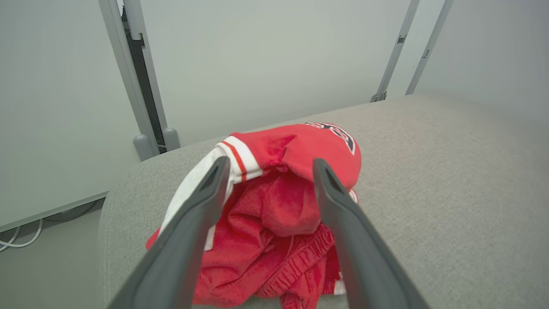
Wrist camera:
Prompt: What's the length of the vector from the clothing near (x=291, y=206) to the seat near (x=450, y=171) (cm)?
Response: 36.1cm.

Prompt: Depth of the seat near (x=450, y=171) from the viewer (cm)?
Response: 34.8cm.

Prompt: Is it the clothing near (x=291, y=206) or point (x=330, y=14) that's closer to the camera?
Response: The clothing near (x=291, y=206).

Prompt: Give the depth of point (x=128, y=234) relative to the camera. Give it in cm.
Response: 24.9cm.

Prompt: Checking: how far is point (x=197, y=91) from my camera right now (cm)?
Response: 61.8cm.

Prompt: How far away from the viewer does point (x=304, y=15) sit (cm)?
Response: 65.2cm.

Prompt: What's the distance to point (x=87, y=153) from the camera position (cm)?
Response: 54.1cm.

